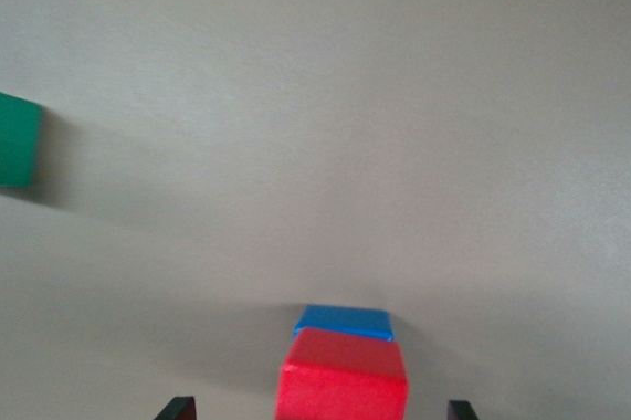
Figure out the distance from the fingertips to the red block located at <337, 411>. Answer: About 0.5 cm.
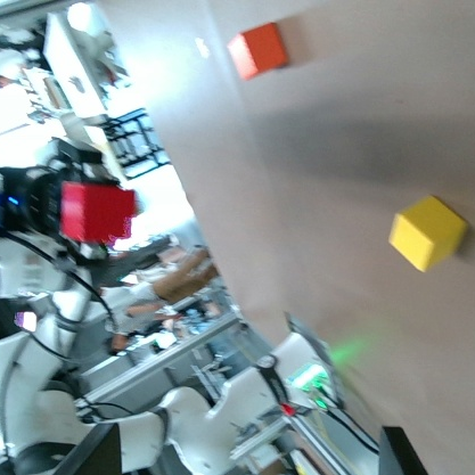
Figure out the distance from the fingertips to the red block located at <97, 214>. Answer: About 31.5 cm.
